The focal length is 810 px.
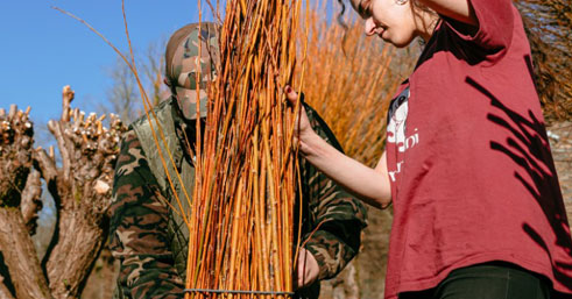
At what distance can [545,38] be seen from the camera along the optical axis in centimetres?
597

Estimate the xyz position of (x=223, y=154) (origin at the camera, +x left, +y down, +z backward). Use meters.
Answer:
(0.14, 0.01, -1.84)

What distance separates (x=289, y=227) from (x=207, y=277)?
0.22 m

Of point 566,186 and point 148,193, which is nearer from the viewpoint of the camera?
point 148,193

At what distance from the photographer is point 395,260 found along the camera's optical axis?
5.17 ft

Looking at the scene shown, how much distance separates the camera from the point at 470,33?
4.82 ft

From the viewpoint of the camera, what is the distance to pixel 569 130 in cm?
1208

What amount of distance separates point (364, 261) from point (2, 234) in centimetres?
1373

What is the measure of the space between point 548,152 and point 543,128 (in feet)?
0.22

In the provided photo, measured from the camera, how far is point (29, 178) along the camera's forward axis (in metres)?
6.15

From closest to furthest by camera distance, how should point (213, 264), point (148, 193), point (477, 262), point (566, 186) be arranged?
1. point (477, 262)
2. point (213, 264)
3. point (148, 193)
4. point (566, 186)

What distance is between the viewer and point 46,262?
19.6 ft

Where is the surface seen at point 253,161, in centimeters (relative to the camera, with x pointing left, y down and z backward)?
(7, 3, -182)

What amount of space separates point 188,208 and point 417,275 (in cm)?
85

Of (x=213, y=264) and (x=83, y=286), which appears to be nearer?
(x=213, y=264)

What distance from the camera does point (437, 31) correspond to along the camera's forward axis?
1646 mm

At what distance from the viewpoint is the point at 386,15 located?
68.4 inches

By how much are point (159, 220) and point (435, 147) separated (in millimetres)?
947

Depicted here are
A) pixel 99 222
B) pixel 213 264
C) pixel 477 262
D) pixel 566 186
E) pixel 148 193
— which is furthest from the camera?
pixel 566 186

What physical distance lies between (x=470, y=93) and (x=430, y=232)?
268 millimetres

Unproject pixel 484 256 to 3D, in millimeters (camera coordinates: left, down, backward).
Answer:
(-339, 182, -1402)

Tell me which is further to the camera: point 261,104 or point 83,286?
point 83,286

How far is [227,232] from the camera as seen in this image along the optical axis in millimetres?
1810
